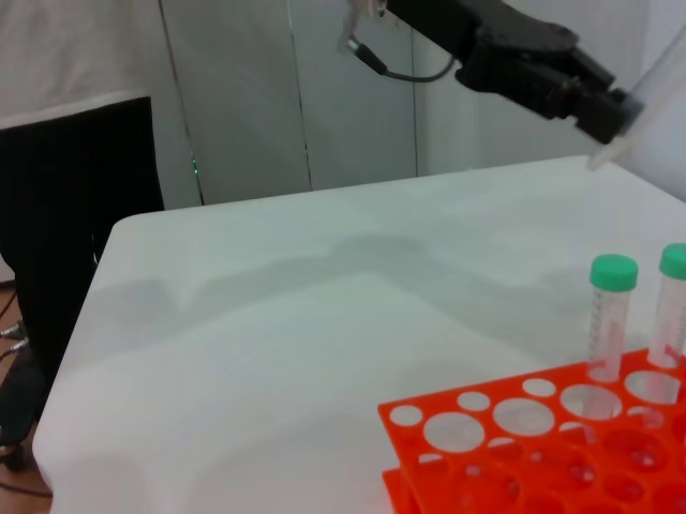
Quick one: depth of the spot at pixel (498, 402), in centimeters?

33.6 centimeters

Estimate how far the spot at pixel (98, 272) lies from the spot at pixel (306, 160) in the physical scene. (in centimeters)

107.4 centimeters

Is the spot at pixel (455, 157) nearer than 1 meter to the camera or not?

No

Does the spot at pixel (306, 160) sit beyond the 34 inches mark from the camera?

Yes

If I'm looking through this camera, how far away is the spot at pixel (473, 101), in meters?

1.282 meters

